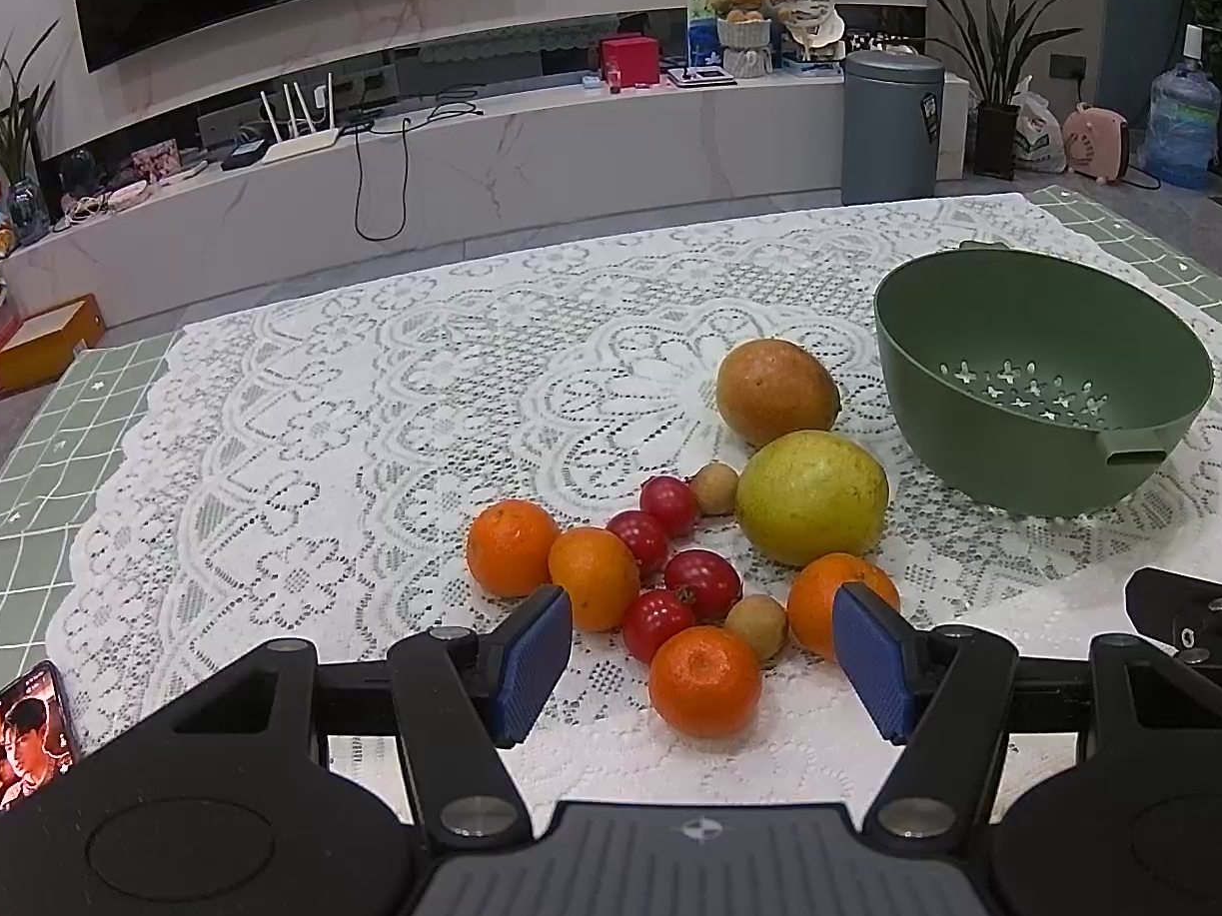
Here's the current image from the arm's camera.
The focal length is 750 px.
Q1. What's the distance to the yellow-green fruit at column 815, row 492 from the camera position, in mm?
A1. 318 millimeters.

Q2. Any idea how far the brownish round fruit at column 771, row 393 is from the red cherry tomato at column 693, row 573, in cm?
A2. 11.6 centimeters.

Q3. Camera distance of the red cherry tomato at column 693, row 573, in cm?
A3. 32.2 centimeters.

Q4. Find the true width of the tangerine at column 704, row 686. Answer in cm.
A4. 4.2 centimeters.

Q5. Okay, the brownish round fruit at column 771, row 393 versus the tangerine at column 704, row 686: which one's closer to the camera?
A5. The tangerine.

